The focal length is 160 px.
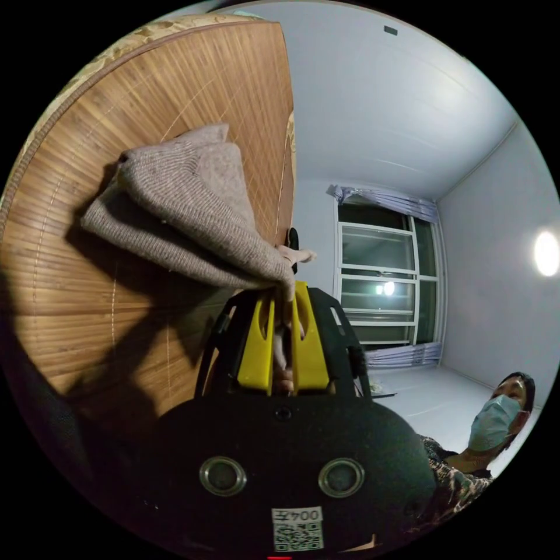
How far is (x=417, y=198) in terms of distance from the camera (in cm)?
235.7

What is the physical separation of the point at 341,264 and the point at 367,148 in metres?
1.865

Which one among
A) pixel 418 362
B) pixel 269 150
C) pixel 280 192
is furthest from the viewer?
pixel 418 362

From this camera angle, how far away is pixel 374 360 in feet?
7.465

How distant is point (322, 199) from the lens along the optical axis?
103.84 inches

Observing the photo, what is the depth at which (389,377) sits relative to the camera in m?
2.028

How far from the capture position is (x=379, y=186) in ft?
8.127

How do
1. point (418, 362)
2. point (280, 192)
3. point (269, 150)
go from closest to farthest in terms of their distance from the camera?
point (269, 150)
point (280, 192)
point (418, 362)

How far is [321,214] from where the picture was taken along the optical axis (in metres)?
2.629

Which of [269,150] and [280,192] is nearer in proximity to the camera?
[269,150]

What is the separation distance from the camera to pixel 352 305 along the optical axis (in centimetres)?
262.7

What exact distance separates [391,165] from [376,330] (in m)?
2.785

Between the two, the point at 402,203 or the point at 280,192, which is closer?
the point at 280,192

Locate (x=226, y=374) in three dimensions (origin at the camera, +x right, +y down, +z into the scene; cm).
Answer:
(-2.4, 3.8, 6.2)

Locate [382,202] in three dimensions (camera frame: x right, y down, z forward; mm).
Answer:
(1857, -1518, 2455)

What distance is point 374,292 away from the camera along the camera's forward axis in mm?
2589

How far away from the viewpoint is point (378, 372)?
7.303 ft

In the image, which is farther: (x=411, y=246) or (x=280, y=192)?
(x=411, y=246)

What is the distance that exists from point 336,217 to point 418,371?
10.110 ft

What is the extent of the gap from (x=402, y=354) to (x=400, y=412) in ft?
4.162

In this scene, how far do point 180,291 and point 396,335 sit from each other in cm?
332.6

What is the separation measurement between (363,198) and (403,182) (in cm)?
86.8

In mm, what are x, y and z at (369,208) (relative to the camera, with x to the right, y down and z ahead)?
(1701, -1479, 2720)
